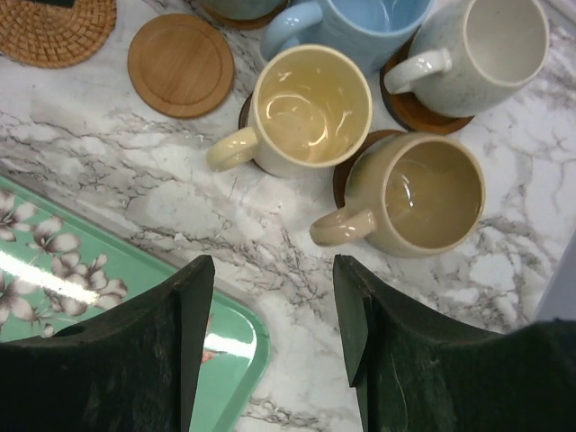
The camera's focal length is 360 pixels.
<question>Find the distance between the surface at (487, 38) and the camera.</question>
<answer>31.1 cm.</answer>
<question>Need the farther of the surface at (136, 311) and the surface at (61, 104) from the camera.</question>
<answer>The surface at (61, 104).</answer>
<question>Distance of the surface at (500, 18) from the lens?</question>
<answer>29.2 cm.</answer>
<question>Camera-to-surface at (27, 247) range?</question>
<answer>29.1 cm.</answer>
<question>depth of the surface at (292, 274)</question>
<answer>33.8 cm.</answer>
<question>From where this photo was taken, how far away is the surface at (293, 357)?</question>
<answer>34.2 cm.</answer>
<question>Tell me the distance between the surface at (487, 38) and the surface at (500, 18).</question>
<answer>2.0 cm.</answer>
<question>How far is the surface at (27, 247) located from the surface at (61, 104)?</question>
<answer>12.2 cm.</answer>
